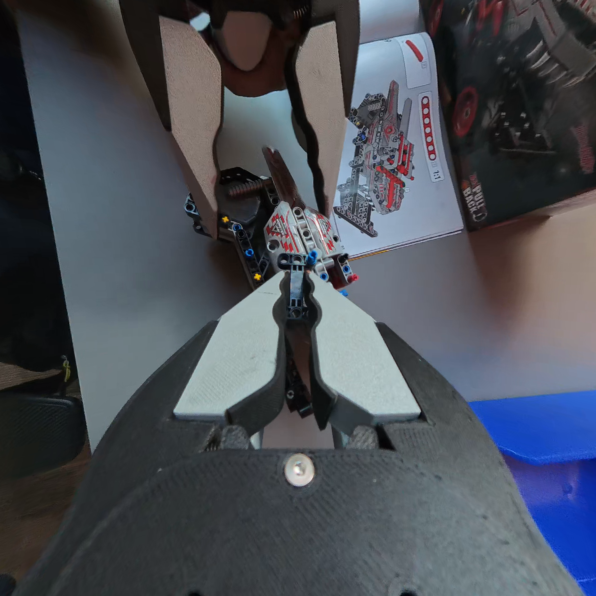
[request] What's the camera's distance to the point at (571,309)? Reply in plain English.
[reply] The camera is separated from the point at (571,309) by 24.9 centimeters.
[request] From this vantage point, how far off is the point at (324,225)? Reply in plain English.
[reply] Seen from the camera, the point at (324,225) lies at a depth of 17.8 centimeters.
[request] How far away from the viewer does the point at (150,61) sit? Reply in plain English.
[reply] The scene depth at the point at (150,61) is 11.1 centimeters.
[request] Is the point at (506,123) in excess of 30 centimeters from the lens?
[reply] no
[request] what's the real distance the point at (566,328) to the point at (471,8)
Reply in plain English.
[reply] A straight line from the point at (566,328) to the point at (471,8) would be 29.0 centimeters long.
